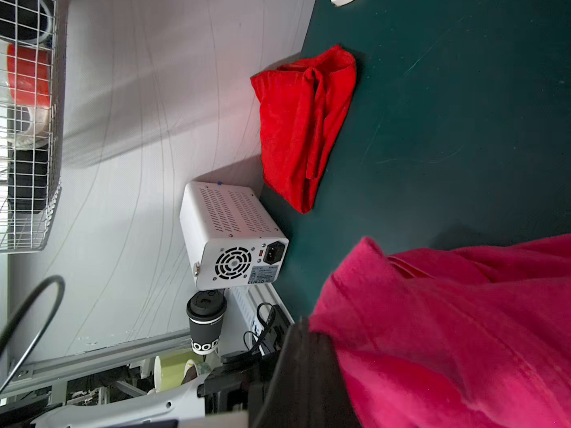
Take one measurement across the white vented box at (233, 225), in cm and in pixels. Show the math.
Actual size ≈ 19.5 cm
Endpoints: (230, 185), (239, 285)
Size in pixels = √((239 - 230)² + (285 - 185)²) = 100 px
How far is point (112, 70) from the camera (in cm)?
40.8
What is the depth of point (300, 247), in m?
0.447
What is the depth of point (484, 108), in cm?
25.7
